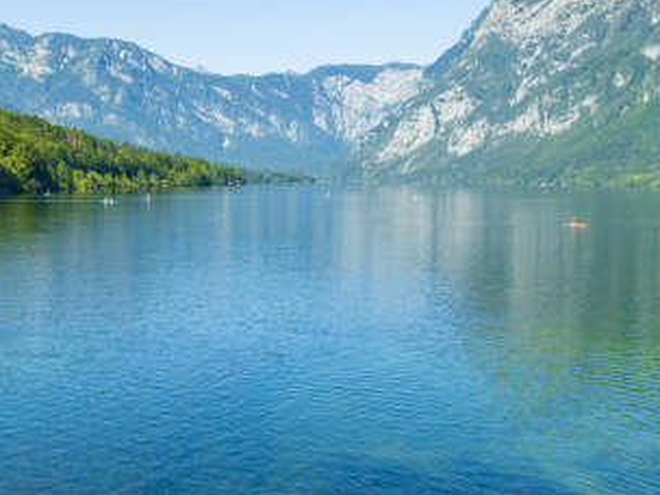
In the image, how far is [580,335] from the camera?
5432 centimetres

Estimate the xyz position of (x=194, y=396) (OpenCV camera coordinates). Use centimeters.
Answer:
(-702, 766, 3893)

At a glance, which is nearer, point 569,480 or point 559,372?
point 569,480

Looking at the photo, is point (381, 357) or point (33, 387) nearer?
point (33, 387)

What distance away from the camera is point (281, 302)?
67.1 m

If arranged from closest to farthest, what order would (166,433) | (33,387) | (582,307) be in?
(166,433) → (33,387) → (582,307)

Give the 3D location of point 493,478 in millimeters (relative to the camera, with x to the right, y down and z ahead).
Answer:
(6220, 8807, 29396)

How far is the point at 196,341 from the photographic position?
51.3m

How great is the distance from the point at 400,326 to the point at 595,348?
45.5ft

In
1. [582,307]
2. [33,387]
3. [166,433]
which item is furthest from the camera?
[582,307]

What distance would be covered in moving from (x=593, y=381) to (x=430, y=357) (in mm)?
9849

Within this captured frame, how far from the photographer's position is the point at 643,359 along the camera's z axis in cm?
4762

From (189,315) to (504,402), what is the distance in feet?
96.6

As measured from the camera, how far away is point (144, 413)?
36.0 meters

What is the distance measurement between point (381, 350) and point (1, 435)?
24642 mm

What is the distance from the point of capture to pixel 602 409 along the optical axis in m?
37.7

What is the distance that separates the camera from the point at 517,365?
46046 millimetres

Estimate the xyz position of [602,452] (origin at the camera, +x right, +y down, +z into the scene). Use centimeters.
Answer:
(1127, 850, 3213)

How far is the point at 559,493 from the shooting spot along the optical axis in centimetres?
2811

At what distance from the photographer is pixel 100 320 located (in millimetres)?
57575

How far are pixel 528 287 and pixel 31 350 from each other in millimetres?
48002

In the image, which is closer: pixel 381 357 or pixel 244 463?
pixel 244 463

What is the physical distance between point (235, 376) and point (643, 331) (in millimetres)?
30901
